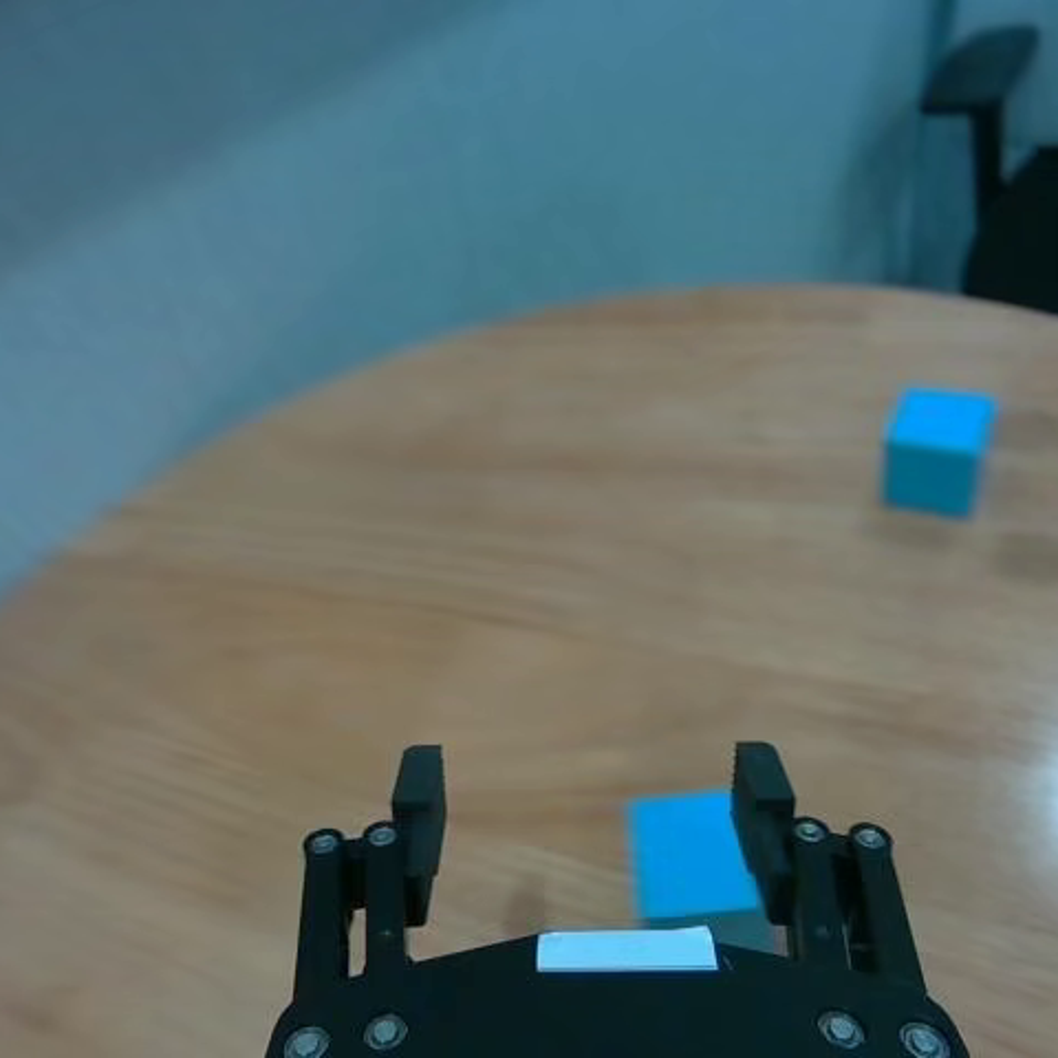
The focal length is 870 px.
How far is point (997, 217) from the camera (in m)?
1.02
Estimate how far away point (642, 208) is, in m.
0.73
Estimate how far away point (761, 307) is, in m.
0.42
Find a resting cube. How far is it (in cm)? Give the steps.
Location: (937, 430)
Edges: (924, 509), (947, 393)
Apparent span = √((947 - 924)² + (509 - 393)²) = 118 px
Actual span ≈ 4.1 cm
Depth = focal length × actual span / apparent span = 870 × 4.1 / 118 = 30.2 cm
